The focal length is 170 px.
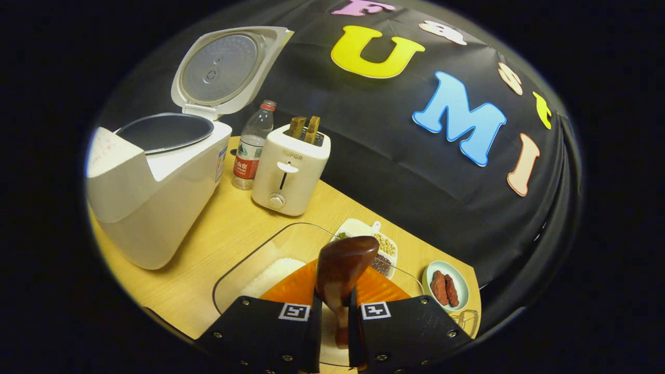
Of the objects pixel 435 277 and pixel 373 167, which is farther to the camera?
pixel 373 167

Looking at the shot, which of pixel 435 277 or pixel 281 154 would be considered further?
pixel 435 277

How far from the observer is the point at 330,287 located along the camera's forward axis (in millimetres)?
78

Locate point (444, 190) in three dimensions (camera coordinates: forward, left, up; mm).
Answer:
(507, -396, 2)

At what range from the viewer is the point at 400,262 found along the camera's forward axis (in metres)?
0.341

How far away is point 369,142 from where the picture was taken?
52.9cm

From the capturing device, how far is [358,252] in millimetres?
72

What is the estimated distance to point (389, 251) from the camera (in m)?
0.344

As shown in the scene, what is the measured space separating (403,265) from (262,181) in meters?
0.368

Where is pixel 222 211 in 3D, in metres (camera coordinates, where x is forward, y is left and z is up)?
(0.263, 0.208, -0.042)

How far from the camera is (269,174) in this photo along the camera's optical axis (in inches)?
10.51

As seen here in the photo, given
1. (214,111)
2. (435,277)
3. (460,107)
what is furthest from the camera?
(460,107)

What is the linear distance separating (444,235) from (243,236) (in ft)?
2.230

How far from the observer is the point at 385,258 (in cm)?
31.7

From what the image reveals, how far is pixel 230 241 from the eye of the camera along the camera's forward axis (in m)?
0.220

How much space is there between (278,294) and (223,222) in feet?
0.757

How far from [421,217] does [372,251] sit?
582 mm

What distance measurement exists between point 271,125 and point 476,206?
28.76 inches

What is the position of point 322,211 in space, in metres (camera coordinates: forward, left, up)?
(0.399, 0.027, -0.055)

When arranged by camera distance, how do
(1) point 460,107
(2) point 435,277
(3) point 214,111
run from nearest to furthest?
(3) point 214,111
(2) point 435,277
(1) point 460,107

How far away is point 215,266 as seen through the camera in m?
0.170

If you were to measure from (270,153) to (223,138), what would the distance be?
0.272 ft
